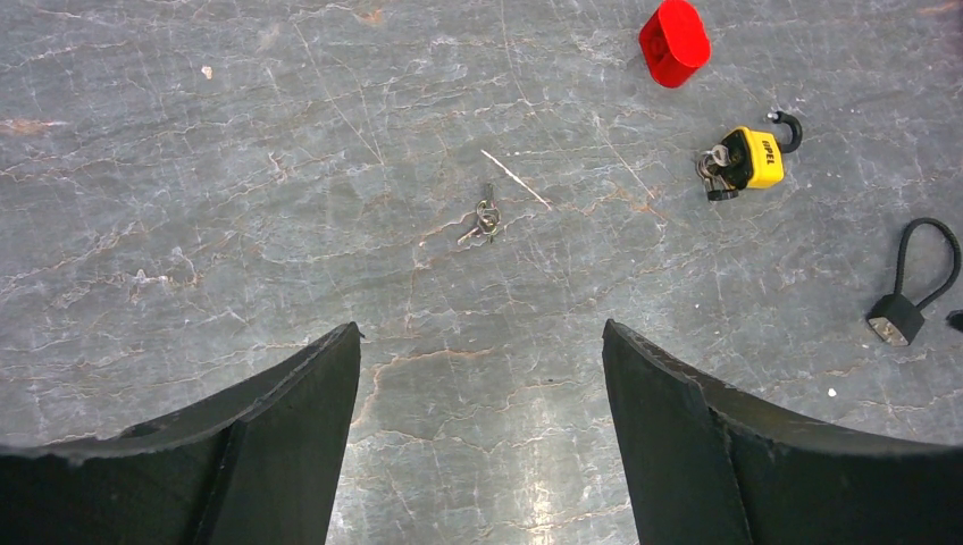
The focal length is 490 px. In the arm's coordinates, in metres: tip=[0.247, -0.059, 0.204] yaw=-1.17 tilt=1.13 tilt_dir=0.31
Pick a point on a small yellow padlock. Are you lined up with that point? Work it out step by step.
Small yellow padlock: pixel (740, 165)
Going straight down, the gripper lands at: (430, 367)
Gap right in the picture ≈ 0.243 m
Gap up in the picture ≈ 0.162 m
Picture right, in the arm's axes = (cos(yaw), sin(yaw)) = (cos(-1.17), sin(-1.17)) = (0.390, -0.921)
Picture up, in the arm's axes = (-sin(yaw), cos(yaw)) = (0.921, 0.390)
Move = gap right × picture right + gap up × picture up = 0.243 × (0.390, -0.921) + 0.162 × (0.921, 0.390) = (0.244, -0.161) m
New position = tip + move = (0.247, -0.059) + (0.244, -0.161) = (0.491, -0.220) m
Distance to move = √(0.244² + (-0.161)²) = 0.292 m
Lined up (within 0.02 m)? 0.292 ≥ 0.02, so no
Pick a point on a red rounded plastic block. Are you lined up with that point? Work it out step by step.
Red rounded plastic block: pixel (673, 40)
Going straight down, the gripper lands at: (430, 367)
Gap right in the picture ≈ 0.184 m
Gap up in the picture ≈ 0.258 m
Picture right, in the arm's axes = (cos(yaw), sin(yaw)) = (cos(-1.17), sin(-1.17)) = (0.390, -0.921)
Picture up, in the arm's axes = (-sin(yaw), cos(yaw)) = (0.921, 0.390)
Move = gap right × picture right + gap up × picture up = 0.184 × (0.390, -0.921) + 0.258 × (0.921, 0.390) = (0.309, -0.069) m
New position = tip + move = (0.247, -0.059) + (0.309, -0.069) = (0.556, -0.128) m
Distance to move = √(0.309² + (-0.069)²) = 0.317 m
Lined up (within 0.02 m)? 0.317 ≥ 0.02, so no
